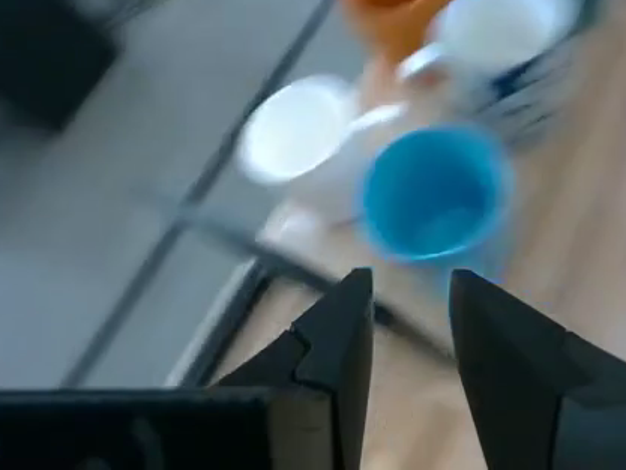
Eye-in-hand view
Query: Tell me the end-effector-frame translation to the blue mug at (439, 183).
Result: right 3.7 cm, down 4.2 cm, forward 21.2 cm
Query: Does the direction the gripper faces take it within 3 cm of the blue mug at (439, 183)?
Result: no
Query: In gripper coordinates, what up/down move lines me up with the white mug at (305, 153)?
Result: down 2.2 cm
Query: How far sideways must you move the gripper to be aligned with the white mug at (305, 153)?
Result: left 5.1 cm
